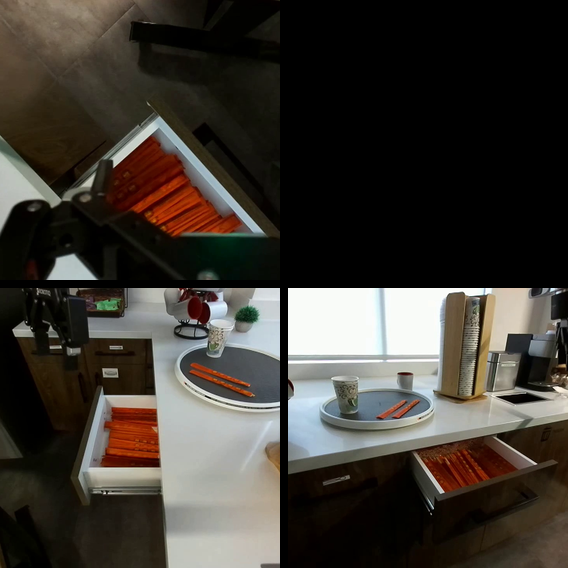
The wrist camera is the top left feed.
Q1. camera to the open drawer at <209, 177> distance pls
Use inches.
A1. About 17.7 in.

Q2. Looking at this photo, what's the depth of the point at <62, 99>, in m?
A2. About 1.041 m.

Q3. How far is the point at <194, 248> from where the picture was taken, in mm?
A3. About 80 mm.

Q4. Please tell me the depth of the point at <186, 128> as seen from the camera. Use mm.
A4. About 437 mm.

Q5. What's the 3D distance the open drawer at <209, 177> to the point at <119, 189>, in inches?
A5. About 7.0 in.

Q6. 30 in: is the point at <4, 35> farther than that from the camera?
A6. Yes.

